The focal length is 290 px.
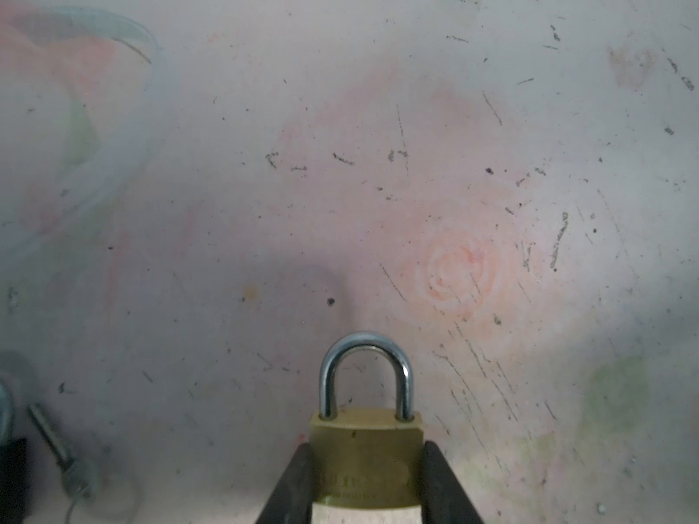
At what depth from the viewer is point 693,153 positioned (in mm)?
153

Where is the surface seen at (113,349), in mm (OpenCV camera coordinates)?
(-90, 31, 115)

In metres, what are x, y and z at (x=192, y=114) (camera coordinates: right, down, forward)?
(-0.068, -0.059, 0.137)

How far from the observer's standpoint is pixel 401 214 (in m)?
0.134

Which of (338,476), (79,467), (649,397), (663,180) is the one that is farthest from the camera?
(663,180)

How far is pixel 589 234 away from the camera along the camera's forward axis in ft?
0.457

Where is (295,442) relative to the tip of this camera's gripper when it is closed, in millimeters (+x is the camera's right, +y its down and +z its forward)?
(-25, 8, 23)

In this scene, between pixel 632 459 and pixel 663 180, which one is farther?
pixel 663 180

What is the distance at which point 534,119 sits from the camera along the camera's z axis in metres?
0.149

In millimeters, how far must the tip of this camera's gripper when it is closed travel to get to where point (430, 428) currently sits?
41

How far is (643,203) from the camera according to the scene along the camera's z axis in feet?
0.475

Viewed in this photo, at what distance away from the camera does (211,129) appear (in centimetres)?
13.6

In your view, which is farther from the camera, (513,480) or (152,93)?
(152,93)

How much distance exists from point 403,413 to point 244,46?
16.1 cm

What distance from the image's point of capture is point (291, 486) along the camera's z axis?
0.069m

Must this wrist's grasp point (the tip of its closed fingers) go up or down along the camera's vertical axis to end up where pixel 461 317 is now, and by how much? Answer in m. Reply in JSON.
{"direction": "up", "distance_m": 0.035}

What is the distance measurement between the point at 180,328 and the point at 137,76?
0.104m

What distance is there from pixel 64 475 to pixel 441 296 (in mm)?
156

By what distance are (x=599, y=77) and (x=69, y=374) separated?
275 millimetres

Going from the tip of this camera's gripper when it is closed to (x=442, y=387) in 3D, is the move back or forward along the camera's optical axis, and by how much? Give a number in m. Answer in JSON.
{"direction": "forward", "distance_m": 0.030}

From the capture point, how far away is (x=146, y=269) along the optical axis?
0.122m

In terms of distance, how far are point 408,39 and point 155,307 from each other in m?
0.163

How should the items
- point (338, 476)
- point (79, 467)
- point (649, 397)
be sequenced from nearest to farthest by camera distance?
point (338, 476) < point (79, 467) < point (649, 397)

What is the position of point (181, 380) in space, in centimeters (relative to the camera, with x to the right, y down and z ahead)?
(-6.5, 4.3, 11.4)

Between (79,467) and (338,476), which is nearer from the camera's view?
(338,476)

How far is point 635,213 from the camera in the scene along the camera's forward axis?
0.143 m

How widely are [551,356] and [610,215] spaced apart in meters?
0.075
